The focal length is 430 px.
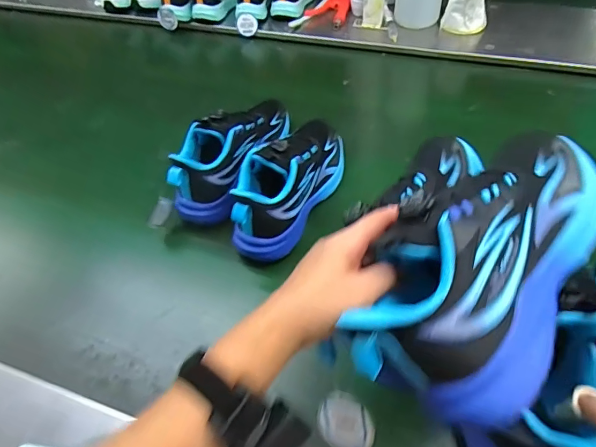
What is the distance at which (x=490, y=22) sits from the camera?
0.855m

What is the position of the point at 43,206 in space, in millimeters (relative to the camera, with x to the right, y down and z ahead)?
(-554, -38, 935)

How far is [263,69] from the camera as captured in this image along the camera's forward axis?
3.275 feet

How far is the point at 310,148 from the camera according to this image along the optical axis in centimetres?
59.1

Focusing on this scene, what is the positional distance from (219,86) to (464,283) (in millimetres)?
878

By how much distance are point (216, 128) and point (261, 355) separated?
384 millimetres

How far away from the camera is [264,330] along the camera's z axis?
0.272 metres

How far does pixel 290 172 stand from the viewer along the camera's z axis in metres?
0.524

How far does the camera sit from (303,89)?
3.470 ft

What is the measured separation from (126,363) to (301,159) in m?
0.321

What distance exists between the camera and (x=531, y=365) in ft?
0.884

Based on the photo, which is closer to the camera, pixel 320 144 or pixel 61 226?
pixel 320 144

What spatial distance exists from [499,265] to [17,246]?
0.948 meters

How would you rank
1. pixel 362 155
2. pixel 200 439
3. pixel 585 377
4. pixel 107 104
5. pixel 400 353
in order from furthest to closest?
pixel 362 155
pixel 107 104
pixel 585 377
pixel 400 353
pixel 200 439

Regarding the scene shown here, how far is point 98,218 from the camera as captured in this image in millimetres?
975

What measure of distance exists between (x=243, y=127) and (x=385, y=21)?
48.0cm

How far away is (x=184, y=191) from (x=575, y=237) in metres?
0.436

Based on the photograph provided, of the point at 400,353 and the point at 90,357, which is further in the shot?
the point at 90,357

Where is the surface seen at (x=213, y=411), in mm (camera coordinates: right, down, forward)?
(-49, 110, 250)

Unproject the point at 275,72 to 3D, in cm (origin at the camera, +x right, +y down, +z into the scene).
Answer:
(-5.4, -35.6, 100.9)

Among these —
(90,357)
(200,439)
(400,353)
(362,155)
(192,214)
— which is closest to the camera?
(200,439)

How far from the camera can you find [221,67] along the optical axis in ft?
3.222

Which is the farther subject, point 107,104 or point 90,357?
point 107,104
